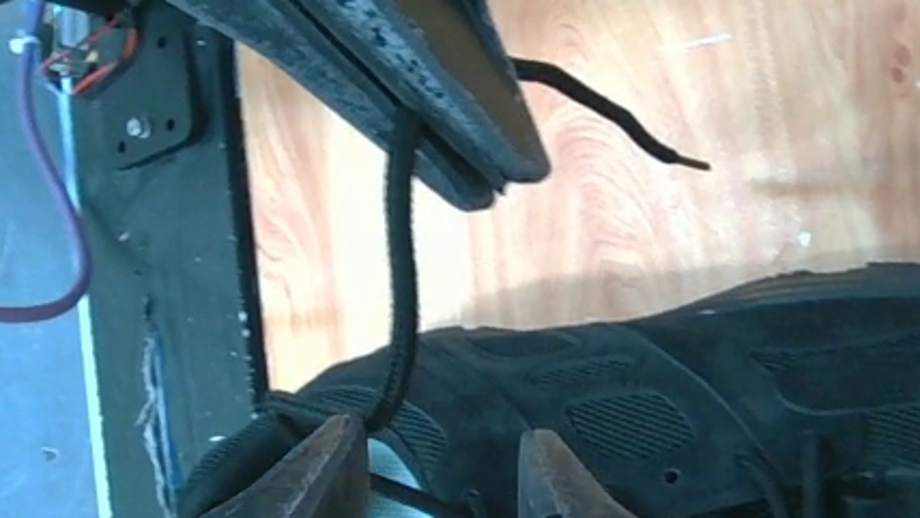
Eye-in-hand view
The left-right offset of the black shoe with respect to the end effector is 96mm to the right.
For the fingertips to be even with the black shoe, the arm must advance 31mm.
